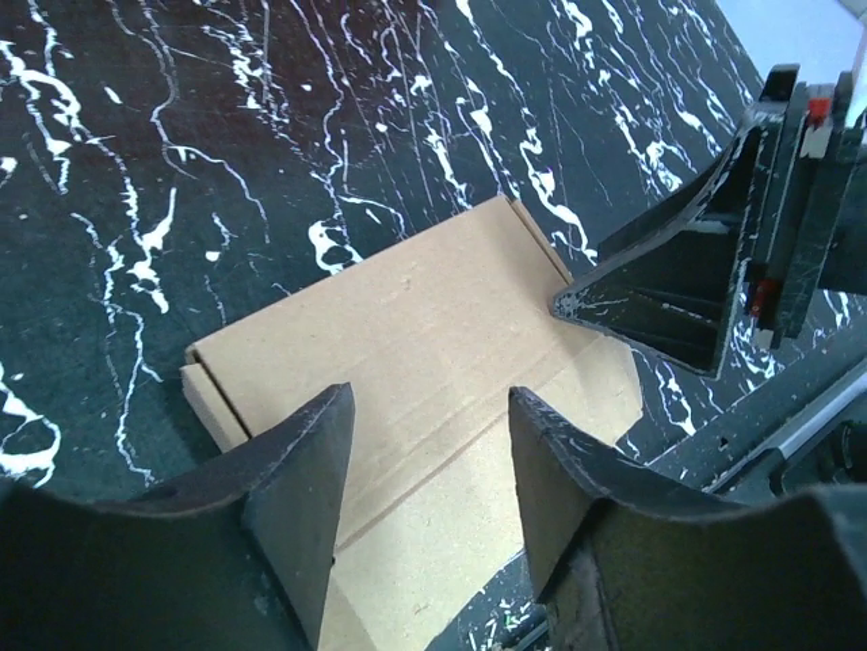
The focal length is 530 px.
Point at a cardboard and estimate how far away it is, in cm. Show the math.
Position in the image: (435, 324)
Edge pixels: (351, 267), (507, 560)
Apparent span = sqrt((507 - 351)^2 + (560 - 267)^2) = 332 px
True span ≈ 13.9 cm
Distance from the camera = focal length * true span / apparent span = 530 * 13.9 / 332 = 22.2 cm
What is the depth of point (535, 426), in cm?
10.9
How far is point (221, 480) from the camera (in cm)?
7.8
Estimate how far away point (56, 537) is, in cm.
3.8
